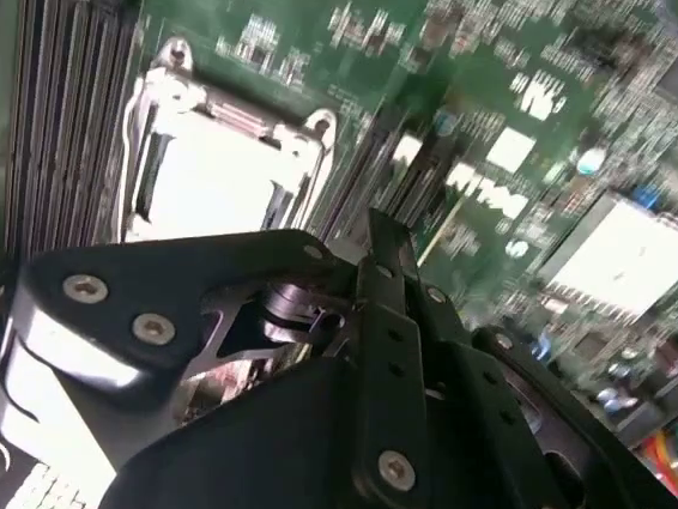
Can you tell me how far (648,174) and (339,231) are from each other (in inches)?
4.73

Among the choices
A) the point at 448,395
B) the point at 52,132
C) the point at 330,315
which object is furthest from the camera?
the point at 52,132

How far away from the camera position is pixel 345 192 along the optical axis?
188mm

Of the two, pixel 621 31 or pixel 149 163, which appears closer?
pixel 621 31

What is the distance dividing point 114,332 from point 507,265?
16.7cm

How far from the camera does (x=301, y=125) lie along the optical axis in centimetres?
17.7

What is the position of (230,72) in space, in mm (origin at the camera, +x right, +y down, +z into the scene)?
(-38, -65, 170)

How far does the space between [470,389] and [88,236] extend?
0.184 meters

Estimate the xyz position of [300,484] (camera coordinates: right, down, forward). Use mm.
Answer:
(-5, 32, 65)

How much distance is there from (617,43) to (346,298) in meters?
0.125

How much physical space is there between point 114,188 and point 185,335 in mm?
144

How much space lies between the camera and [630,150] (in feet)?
0.562

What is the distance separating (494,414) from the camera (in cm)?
8.4

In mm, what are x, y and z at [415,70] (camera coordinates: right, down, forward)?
(26, -64, 164)

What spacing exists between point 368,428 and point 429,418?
24mm

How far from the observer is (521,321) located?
8.41 inches

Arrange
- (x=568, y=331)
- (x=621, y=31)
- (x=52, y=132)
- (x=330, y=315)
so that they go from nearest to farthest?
(x=330, y=315)
(x=621, y=31)
(x=52, y=132)
(x=568, y=331)

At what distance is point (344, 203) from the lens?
0.624ft

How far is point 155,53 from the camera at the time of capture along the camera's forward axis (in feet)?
0.551

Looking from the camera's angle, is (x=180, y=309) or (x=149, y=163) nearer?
(x=180, y=309)

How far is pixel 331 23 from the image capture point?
0.159 m

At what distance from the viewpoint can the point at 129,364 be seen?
2.69 inches

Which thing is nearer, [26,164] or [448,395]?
[448,395]
